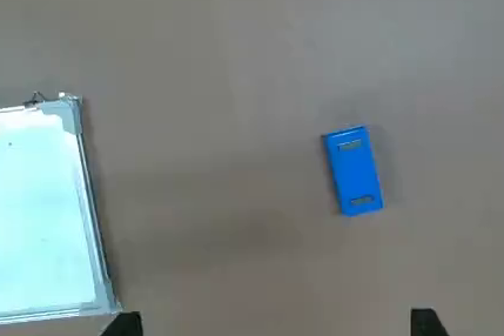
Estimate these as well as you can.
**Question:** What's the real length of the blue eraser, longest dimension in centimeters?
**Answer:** Roughly 10.7 centimetres

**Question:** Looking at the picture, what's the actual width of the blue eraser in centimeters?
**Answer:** Roughly 5.4 centimetres

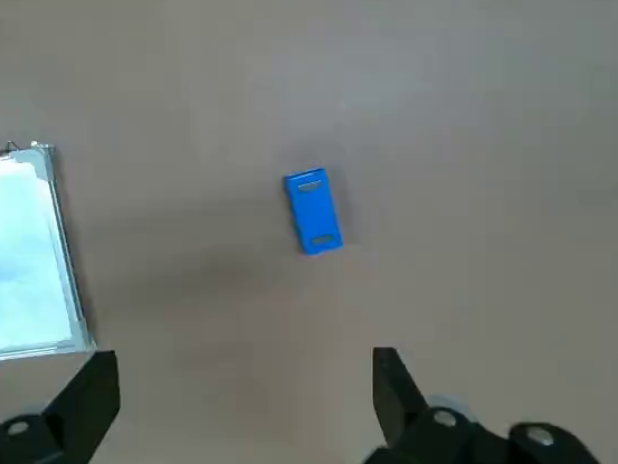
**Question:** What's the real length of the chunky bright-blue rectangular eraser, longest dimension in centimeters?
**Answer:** Roughly 10.8 centimetres

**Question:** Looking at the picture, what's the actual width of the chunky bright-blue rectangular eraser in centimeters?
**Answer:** Roughly 5.4 centimetres

